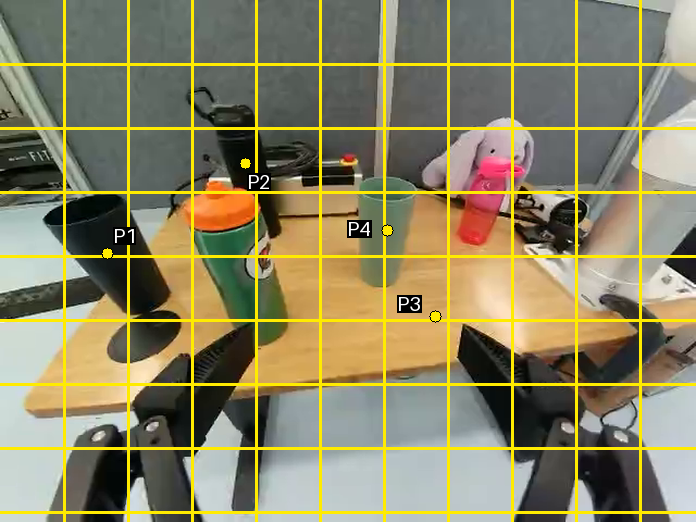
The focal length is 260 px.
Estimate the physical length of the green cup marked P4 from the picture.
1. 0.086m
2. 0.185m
2. 0.185m
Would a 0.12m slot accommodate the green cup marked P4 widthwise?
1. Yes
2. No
1. Yes
